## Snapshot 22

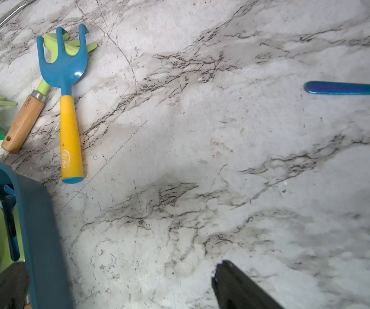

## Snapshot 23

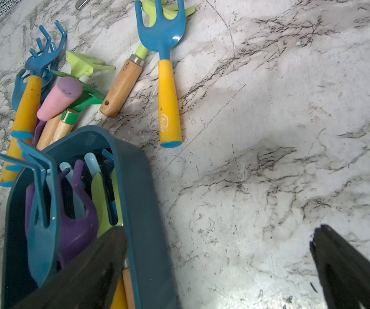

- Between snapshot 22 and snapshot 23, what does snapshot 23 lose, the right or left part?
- Right.
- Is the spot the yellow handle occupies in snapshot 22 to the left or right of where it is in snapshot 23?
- Left.
